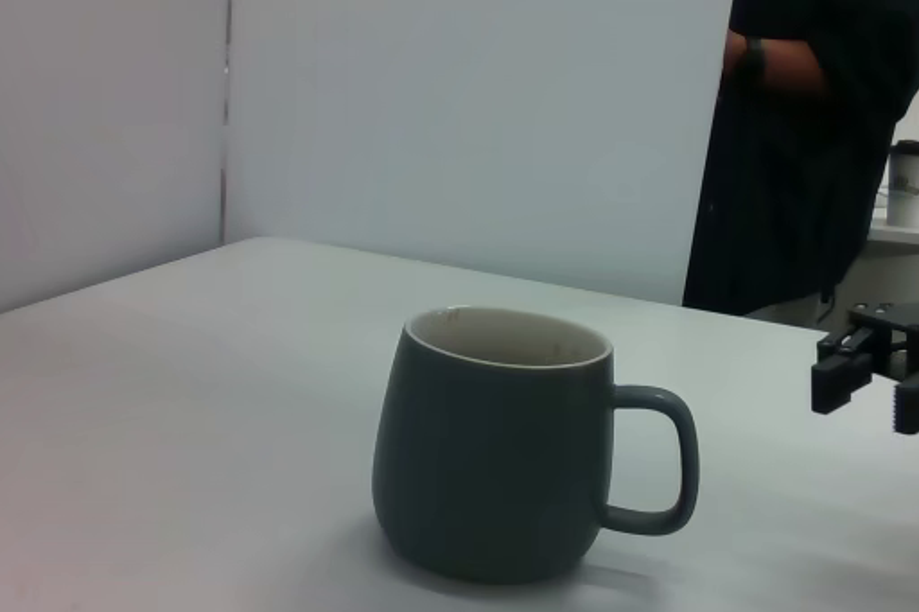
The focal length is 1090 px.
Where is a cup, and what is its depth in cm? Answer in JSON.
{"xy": [494, 444], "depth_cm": 39.2}
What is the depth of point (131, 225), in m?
0.81
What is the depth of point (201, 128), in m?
0.88
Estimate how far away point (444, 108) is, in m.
0.89
